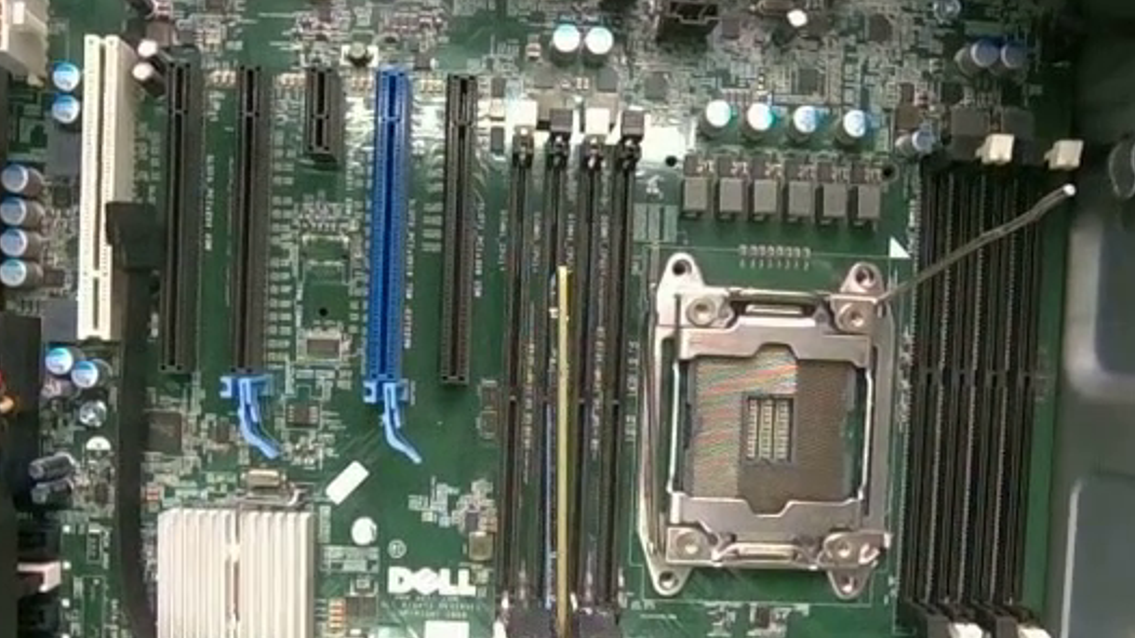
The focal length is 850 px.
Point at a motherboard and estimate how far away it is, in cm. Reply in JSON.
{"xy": [532, 321], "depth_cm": 25.6}
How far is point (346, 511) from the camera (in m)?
0.26
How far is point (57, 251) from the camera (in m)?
0.25
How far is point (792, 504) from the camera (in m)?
0.26
